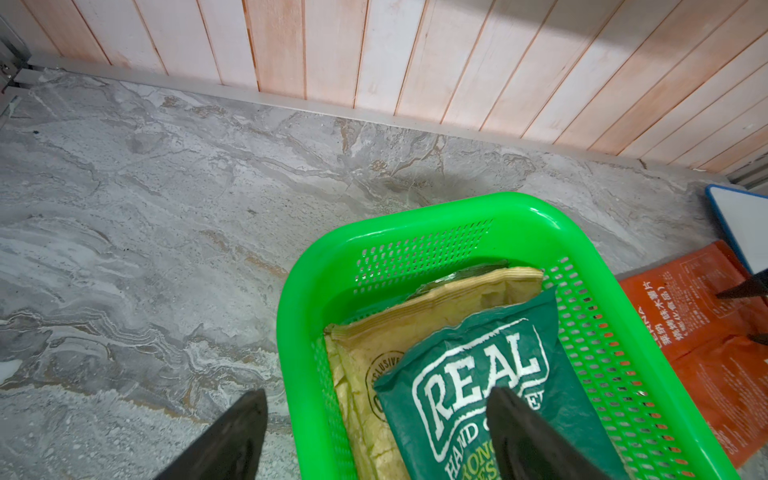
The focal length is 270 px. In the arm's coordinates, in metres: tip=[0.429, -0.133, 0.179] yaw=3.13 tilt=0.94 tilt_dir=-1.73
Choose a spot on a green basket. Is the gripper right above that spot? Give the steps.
Green basket: at (416, 216)
Where the gripper would land: (346, 392)
Gap right in the image ≈ 0.043 m
Gap up in the image ≈ 0.114 m
Image right, in the arm's axes = (cos(yaw), sin(yaw)) = (cos(3.13), sin(3.13)) = (-1.000, 0.012)
Image up, in the arm's axes = (-sin(yaw), cos(yaw)) = (-0.012, -1.000)
Move = gap right · image right + gap up · image up = 0.043 · (-1.000, 0.012) + 0.114 · (-0.012, -1.000) = (-0.044, -0.113) m
New position = tip + move = (0.429, -0.133) + (-0.044, -0.113) = (0.385, -0.246) m
Distance to move = √((-0.044)² + (-0.113)²) = 0.121 m
Lined up (within 0.02 m)? 0.121 ≥ 0.02, so no
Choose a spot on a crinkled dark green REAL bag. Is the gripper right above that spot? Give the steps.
Crinkled dark green REAL bag: at (477, 373)
Where the gripper would land: (346, 392)
Gap right in the image ≈ 0.096 m
Gap up in the image ≈ 0.011 m
Image right, in the arm's axes = (cos(yaw), sin(yaw)) = (cos(3.13), sin(3.13)) = (-1.000, 0.012)
Image up, in the arm's axes = (-sin(yaw), cos(yaw)) = (-0.012, -1.000)
Move = gap right · image right + gap up · image up = 0.096 · (-1.000, 0.012) + 0.011 · (-0.012, -1.000) = (-0.096, -0.010) m
New position = tip + move = (0.429, -0.133) + (-0.096, -0.010) = (0.333, -0.143) m
Distance to move = √((-0.096)² + (-0.010)²) = 0.097 m
Lined up (within 0.02 m)? 0.097 ≥ 0.02, so no
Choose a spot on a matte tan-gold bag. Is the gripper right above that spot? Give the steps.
Matte tan-gold bag: at (457, 299)
Where the gripper would land: (346, 392)
Gap right in the image ≈ 0.094 m
Gap up in the image ≈ 0.068 m
Image right, in the arm's axes = (cos(yaw), sin(yaw)) = (cos(3.13), sin(3.13)) = (-1.000, 0.012)
Image up, in the arm's axes = (-sin(yaw), cos(yaw)) = (-0.012, -1.000)
Move = gap right · image right + gap up · image up = 0.094 · (-1.000, 0.012) + 0.068 · (-0.012, -1.000) = (-0.095, -0.067) m
New position = tip + move = (0.429, -0.133) + (-0.095, -0.067) = (0.334, -0.200) m
Distance to move = √((-0.095)² + (-0.067)²) = 0.116 m
Lined up (within 0.02 m)? 0.116 ≥ 0.02, so no
